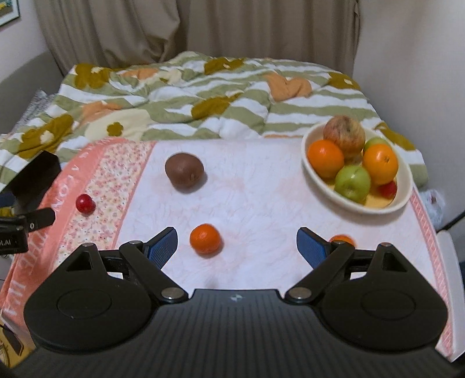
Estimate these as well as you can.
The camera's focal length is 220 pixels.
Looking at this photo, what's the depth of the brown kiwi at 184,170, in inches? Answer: 11.5 inches, roughly.
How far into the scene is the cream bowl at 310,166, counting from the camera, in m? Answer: Estimated at 0.287 meters.
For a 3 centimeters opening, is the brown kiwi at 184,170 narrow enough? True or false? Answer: false
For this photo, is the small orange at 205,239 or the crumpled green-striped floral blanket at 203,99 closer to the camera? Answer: The small orange is closest.
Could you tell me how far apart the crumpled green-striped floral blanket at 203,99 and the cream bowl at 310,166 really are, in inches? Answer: Somewhere around 26.0 inches.
